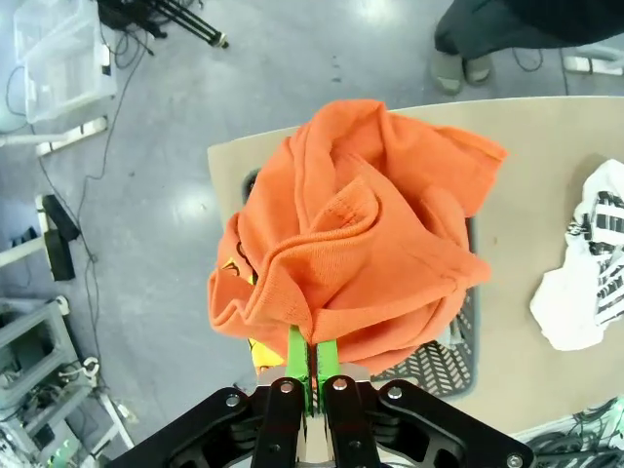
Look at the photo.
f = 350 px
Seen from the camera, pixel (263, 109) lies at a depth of 4ft.
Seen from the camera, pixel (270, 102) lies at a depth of 4ft.
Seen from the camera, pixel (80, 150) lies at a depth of 5ft.
